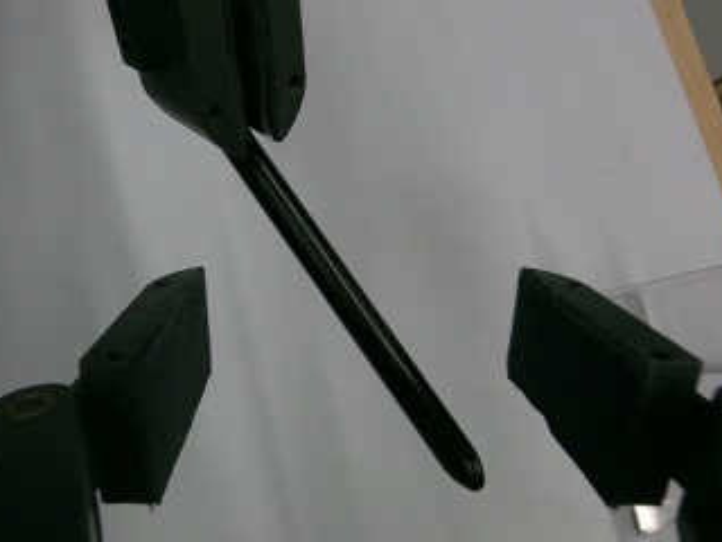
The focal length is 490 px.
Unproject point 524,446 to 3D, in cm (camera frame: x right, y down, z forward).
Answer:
(7.7, 8.3, 24.0)

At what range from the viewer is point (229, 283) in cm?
19.1

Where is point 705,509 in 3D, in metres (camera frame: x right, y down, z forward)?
(0.043, 0.030, 0.066)

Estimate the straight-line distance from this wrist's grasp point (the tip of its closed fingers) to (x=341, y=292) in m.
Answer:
0.016

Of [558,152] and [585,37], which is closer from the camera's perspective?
[558,152]

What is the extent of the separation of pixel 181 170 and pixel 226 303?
0.057m

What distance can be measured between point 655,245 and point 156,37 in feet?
1.089

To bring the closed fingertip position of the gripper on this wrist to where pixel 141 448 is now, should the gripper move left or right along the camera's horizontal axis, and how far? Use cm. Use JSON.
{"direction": "left", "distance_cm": 3.0}

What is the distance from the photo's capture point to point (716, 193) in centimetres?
37.5

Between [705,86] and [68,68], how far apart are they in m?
0.504

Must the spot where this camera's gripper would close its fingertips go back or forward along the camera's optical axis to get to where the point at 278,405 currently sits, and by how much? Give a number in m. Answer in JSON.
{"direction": "forward", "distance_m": 0.076}

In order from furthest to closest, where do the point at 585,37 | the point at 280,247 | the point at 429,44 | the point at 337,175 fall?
the point at 585,37 > the point at 429,44 > the point at 337,175 > the point at 280,247

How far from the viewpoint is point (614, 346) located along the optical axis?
7.4 centimetres

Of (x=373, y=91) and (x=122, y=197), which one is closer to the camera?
(x=122, y=197)

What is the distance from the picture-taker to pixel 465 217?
258 mm

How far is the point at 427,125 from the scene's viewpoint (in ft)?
0.855

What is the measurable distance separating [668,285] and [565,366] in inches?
7.31

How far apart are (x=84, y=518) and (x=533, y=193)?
279mm

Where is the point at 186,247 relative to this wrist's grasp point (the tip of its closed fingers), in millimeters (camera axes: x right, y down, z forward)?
(-67, -18, 73)

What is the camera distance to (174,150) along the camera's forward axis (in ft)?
0.631

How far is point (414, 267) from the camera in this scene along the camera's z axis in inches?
9.24

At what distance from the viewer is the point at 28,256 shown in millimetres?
158

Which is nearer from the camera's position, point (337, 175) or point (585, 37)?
point (337, 175)

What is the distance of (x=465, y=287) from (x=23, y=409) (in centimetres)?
21.0

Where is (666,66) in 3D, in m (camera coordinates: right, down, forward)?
(0.228, -0.153, 0.388)

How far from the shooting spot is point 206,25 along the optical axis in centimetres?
7.6

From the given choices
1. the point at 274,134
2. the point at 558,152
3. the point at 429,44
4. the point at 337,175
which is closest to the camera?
the point at 274,134
